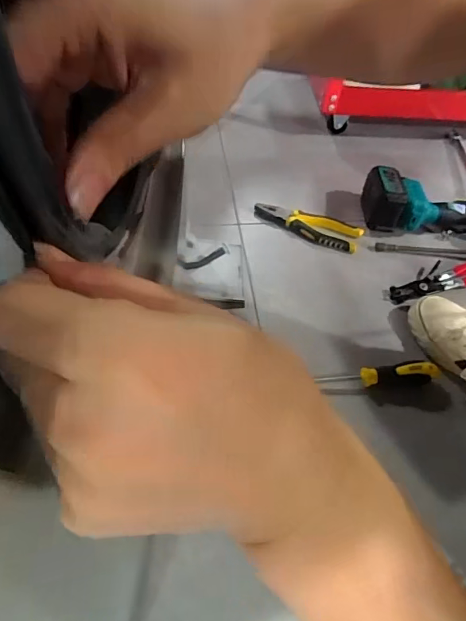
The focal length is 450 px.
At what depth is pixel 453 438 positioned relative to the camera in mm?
525

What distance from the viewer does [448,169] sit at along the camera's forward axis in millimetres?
897

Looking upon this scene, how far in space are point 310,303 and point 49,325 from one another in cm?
56.9

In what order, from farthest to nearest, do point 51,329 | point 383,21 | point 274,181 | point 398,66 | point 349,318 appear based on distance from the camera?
point 274,181
point 349,318
point 398,66
point 383,21
point 51,329

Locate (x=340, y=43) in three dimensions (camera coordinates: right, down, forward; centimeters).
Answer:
(5.6, -13.8, 23.2)

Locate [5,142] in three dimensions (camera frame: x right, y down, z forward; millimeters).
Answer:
(-65, -48, 129)

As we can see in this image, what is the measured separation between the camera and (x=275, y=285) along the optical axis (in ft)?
2.186

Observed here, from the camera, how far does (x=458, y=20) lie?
0.252 meters

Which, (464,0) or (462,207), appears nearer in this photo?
(464,0)

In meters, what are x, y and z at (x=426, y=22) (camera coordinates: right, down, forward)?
(0.105, -0.157, 0.244)

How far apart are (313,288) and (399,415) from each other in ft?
0.728

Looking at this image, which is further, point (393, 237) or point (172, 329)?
point (393, 237)

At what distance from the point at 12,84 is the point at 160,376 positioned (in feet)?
0.298

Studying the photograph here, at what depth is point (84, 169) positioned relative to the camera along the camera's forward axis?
0.492 feet

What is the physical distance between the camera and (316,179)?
876 millimetres

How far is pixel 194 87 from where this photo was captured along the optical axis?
163 millimetres

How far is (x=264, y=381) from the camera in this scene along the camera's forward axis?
0.128 meters

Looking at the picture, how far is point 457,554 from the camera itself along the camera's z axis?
45.6 cm

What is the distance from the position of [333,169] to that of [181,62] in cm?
78.8

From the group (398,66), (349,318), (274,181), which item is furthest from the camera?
(274,181)

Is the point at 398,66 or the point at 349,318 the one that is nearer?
the point at 398,66

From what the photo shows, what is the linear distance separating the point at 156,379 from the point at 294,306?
21.62 inches

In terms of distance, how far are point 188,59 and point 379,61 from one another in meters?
0.153
